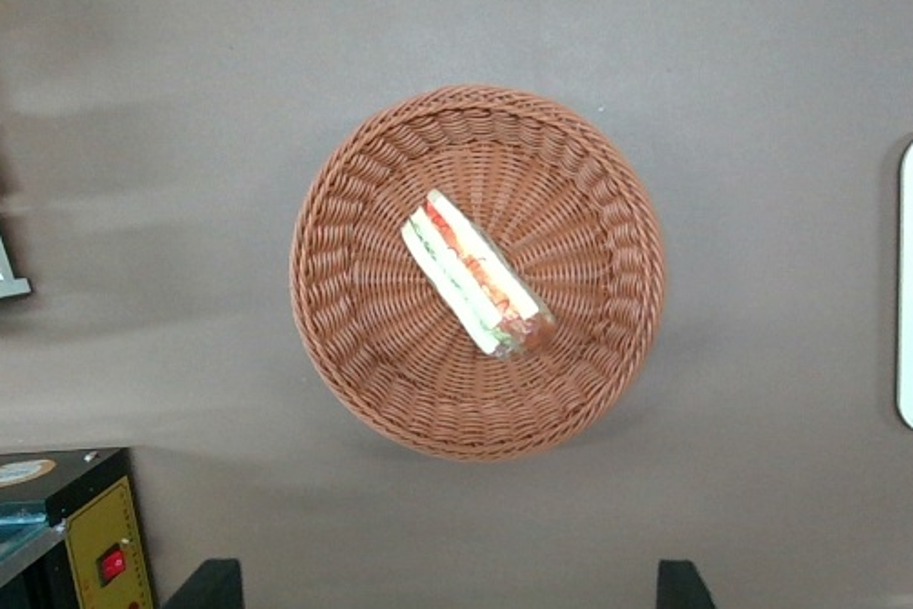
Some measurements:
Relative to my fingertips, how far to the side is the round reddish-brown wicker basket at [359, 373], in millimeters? left by 111
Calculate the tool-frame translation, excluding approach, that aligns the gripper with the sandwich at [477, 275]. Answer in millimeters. left by 8 and up by 44
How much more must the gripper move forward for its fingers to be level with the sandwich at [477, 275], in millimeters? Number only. 358
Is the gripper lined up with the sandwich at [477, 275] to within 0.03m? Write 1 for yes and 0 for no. 0
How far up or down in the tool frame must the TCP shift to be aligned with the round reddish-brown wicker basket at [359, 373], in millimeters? down by 42
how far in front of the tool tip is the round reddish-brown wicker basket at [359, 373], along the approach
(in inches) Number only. 16.8
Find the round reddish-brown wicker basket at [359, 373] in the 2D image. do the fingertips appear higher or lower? lower
